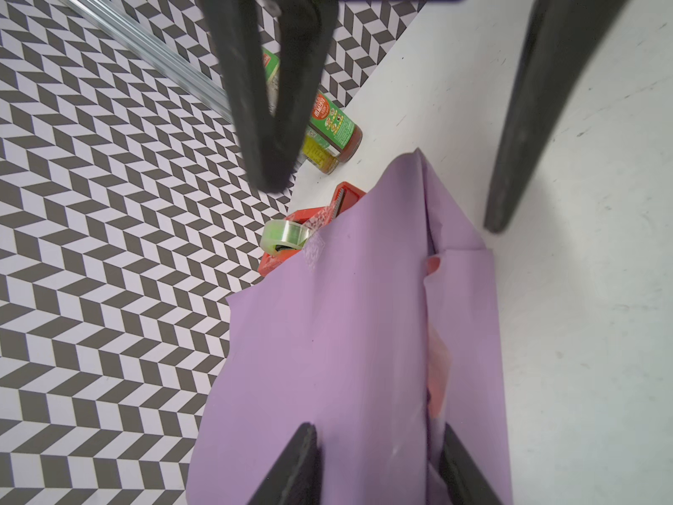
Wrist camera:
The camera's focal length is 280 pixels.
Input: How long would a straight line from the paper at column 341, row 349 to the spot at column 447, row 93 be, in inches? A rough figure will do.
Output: Just about 10 inches.
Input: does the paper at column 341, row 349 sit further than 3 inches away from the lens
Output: Yes.
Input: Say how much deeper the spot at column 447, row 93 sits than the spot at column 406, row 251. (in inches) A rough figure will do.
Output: About 6 inches.
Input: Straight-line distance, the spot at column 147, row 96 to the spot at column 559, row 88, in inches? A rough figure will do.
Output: 27 inches or so.
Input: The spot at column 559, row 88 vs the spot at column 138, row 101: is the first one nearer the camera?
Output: Yes.
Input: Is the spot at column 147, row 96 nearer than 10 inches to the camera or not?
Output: No.
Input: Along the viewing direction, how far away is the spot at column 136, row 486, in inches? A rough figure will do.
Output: Approximately 13 inches.
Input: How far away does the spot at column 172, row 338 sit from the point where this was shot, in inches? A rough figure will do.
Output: Close to 16 inches.
